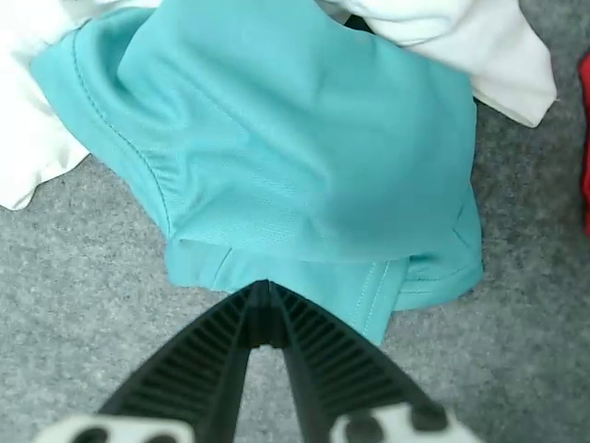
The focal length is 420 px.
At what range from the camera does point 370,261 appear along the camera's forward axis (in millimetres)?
186

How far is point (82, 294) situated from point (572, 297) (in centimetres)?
26.8

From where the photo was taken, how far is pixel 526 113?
20.3 centimetres

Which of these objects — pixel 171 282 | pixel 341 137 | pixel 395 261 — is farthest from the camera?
pixel 171 282

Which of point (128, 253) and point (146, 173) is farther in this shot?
point (128, 253)

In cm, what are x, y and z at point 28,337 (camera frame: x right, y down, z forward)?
(-15.8, 6.8, 24.9)

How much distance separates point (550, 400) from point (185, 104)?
0.773ft

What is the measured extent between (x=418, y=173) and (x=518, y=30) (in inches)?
3.31

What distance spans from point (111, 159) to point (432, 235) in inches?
6.16

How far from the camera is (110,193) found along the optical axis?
0.771 feet

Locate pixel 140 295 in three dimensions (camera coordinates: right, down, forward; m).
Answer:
(-0.087, 0.042, 0.239)

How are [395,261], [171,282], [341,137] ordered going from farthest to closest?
[171,282] → [395,261] → [341,137]

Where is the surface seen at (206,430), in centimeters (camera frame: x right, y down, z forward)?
(-1.5, 3.6, 7.3)

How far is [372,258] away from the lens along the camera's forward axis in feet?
0.61

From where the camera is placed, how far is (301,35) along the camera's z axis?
0.15 meters

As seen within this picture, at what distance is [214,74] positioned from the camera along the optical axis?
15.1 centimetres

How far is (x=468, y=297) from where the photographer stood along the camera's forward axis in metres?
0.22

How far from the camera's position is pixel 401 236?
18.4cm

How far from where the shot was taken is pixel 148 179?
205 mm

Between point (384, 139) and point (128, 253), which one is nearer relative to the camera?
point (384, 139)

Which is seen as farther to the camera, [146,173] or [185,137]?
[146,173]

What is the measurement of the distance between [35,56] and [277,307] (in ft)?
0.52

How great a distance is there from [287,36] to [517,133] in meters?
0.13
